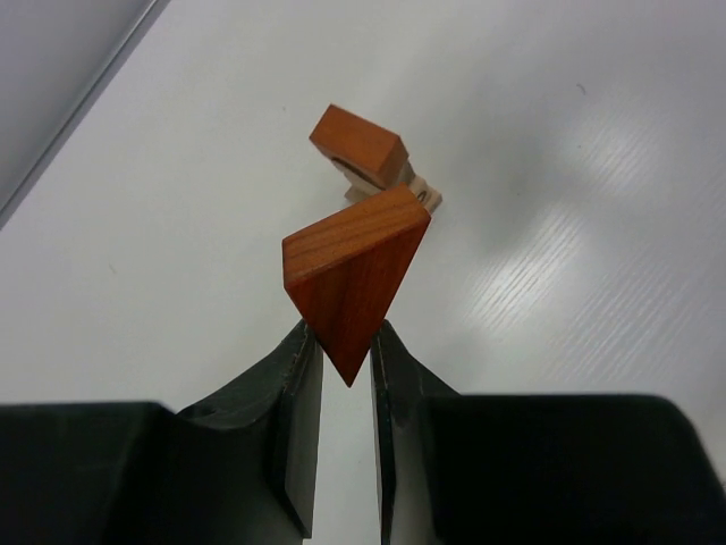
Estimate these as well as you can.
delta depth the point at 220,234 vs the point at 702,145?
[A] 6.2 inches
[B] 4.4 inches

[B] 4.4 inches

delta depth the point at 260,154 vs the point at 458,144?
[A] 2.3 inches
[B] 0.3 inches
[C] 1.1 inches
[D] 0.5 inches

[A] 2.3 inches

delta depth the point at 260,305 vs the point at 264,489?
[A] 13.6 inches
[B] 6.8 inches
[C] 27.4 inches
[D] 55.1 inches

[A] 13.6 inches

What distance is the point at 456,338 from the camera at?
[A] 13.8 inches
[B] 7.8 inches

[A] 13.8 inches

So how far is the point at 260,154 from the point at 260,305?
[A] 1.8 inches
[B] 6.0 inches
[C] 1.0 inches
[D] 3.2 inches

[B] 6.0 inches

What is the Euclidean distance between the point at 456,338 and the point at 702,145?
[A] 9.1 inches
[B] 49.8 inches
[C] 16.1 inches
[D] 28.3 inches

[A] 9.1 inches

